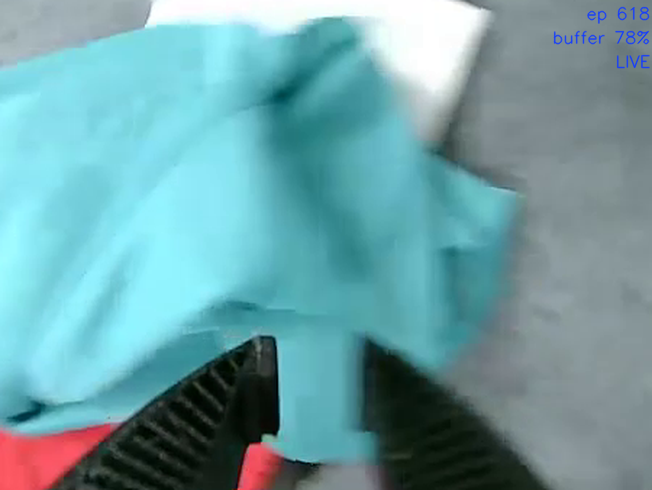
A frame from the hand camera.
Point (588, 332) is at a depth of 24.7 centimeters.
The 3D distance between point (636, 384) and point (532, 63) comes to 12.4 centimeters.
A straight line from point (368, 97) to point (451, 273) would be 6.7 centimeters long.
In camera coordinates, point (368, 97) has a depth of 22.8 centimeters.
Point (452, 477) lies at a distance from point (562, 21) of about 20.8 centimeters.
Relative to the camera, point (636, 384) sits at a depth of 24.3 centimeters.
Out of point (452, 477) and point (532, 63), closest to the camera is point (452, 477).
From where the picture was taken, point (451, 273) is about 22.9 centimeters away.
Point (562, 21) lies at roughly 24.9 centimeters from the camera.
